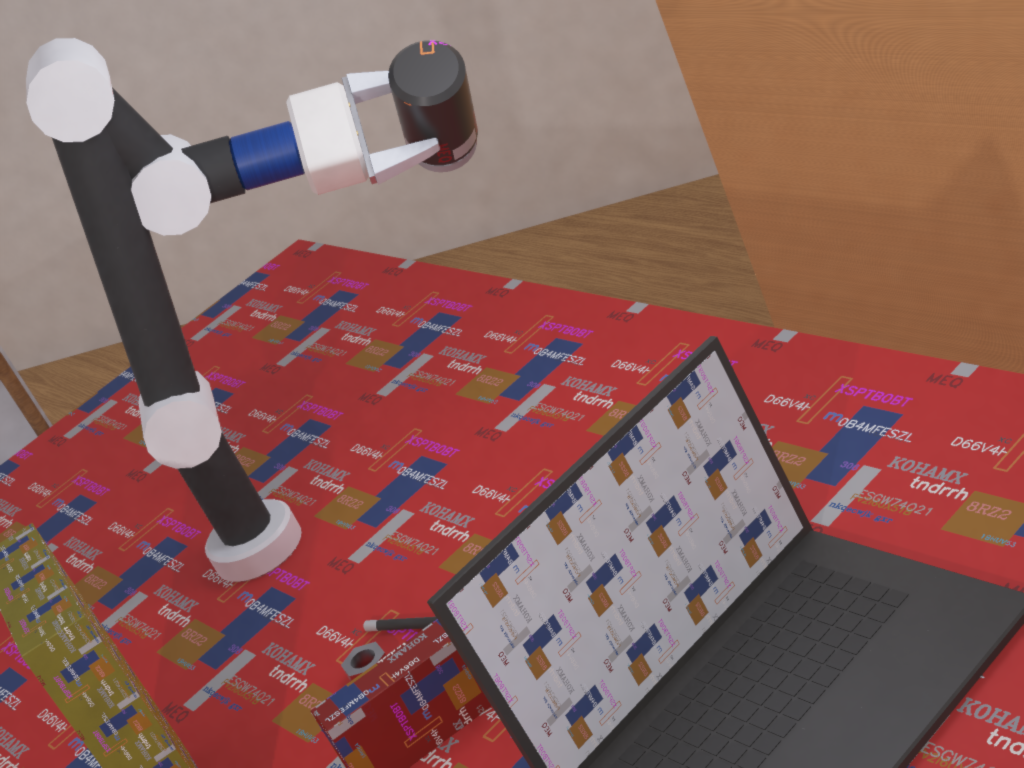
Depth to the jar seen at 435,102, please. Use cm. Answer in JSON. -> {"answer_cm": 157}
Depth to the spot at pixel 387,603, please. Use cm. Answer in JSON. -> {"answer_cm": 164}
Depth to the spot at pixel 673,749, please. Use cm. Answer in JSON. -> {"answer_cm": 131}
Depth to the box seen at 402,704, please. Use cm. Answer in JSON. -> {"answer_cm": 140}
Depth to the laptop seen at 710,608, please. Use cm. Answer in JSON. -> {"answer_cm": 140}
